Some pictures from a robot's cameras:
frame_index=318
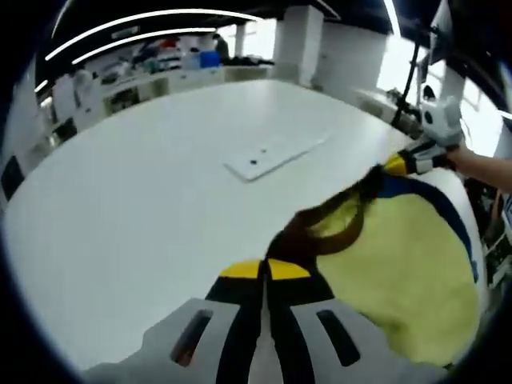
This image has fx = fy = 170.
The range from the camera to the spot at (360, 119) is 50.8 cm.
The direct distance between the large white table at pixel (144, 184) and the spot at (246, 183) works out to 13.7 cm.
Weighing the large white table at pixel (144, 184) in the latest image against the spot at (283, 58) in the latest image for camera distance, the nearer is the large white table at pixel (144, 184) in the latest image.
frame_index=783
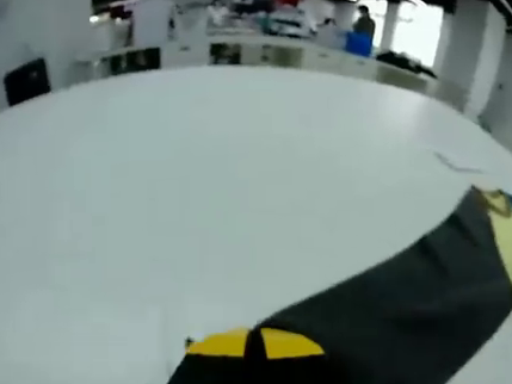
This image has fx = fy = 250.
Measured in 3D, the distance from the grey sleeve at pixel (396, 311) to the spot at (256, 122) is 31.4 cm.
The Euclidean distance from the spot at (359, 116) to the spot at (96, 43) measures 207.9 cm.
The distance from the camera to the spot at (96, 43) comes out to 147.6 cm.
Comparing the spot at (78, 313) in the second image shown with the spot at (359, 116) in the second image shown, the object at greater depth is the spot at (359, 116) in the second image shown.
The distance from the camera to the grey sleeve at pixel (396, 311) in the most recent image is 14.6 cm.
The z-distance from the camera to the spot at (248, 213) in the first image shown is 17.3 cm.
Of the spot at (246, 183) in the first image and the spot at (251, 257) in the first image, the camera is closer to the spot at (251, 257) in the first image.
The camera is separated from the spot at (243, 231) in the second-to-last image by 15.6 cm.
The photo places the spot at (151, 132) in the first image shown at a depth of 29.1 cm.
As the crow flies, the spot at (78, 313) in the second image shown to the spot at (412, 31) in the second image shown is 597.9 cm.
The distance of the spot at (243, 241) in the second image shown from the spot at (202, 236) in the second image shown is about 3.3 cm.
